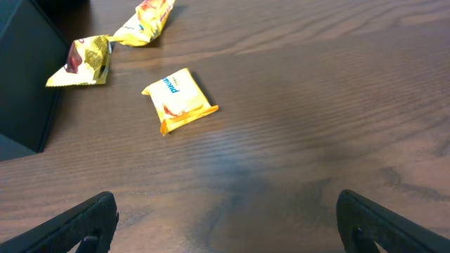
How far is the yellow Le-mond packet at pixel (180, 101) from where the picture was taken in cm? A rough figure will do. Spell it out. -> Twenty-three centimetres
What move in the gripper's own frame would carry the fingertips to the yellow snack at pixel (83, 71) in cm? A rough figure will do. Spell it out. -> Sixteen centimetres to the left, two centimetres up, nineteen centimetres forward
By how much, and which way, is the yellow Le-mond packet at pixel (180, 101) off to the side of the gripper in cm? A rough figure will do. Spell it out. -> Four centimetres to the left
